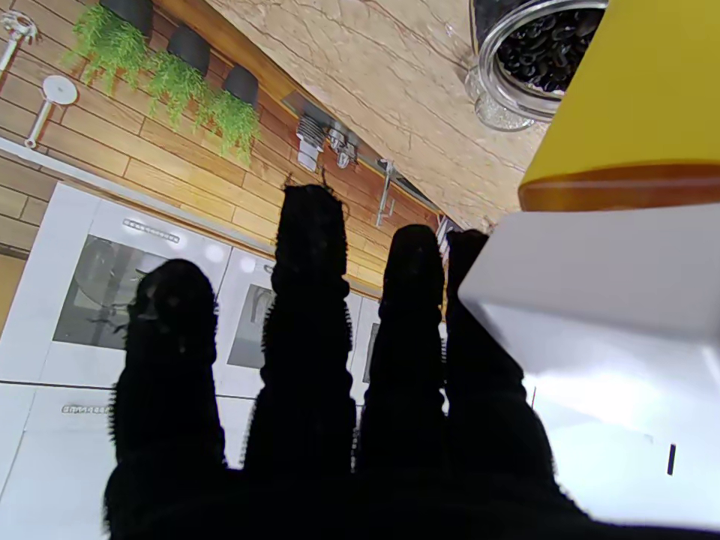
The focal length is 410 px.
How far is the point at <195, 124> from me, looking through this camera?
555 mm

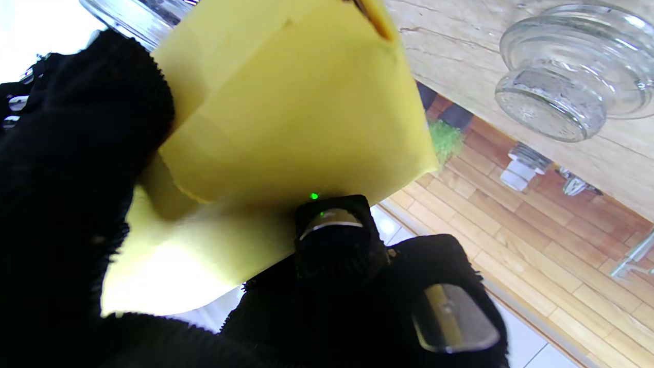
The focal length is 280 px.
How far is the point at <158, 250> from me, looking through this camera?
87 mm

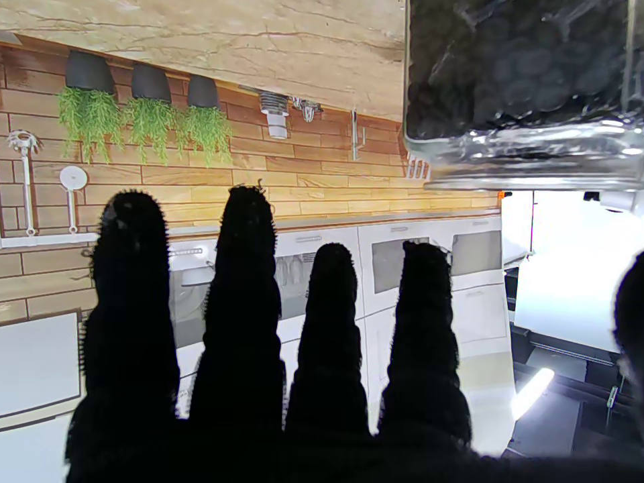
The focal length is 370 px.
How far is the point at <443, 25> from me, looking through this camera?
160 mm

